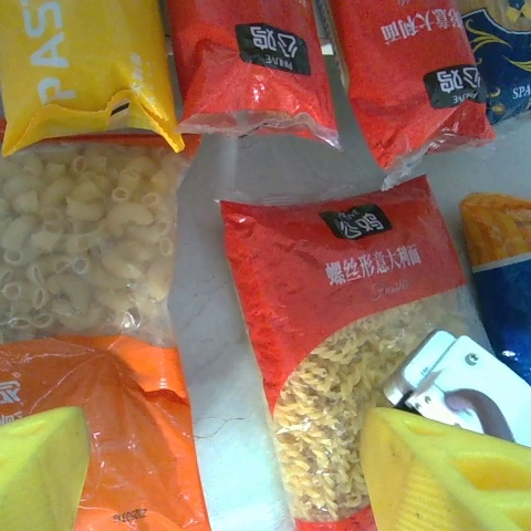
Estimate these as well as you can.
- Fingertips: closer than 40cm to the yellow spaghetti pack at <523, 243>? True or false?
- true
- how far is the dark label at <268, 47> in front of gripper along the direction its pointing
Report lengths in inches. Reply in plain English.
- The axial distance from the jaws to the dark label at <268, 47> is 5.8in.
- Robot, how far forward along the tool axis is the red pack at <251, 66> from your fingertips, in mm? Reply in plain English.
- Depth-wise, along the approach, the red pack at <251, 66> lies in front of the fingers by 139mm.
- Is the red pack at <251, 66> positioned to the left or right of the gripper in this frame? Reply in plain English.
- With respect to the fingers, the red pack at <251, 66> is located on the right.
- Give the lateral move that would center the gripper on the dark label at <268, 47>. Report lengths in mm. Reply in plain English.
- Taken left-right from the claw, the dark label at <268, 47> is located 20mm to the right.
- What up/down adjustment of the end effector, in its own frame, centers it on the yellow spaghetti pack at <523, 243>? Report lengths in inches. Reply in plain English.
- For the arm to point straight at the yellow spaghetti pack at <523, 243>, its up/down shift in the gripper's frame is 1.9in down.
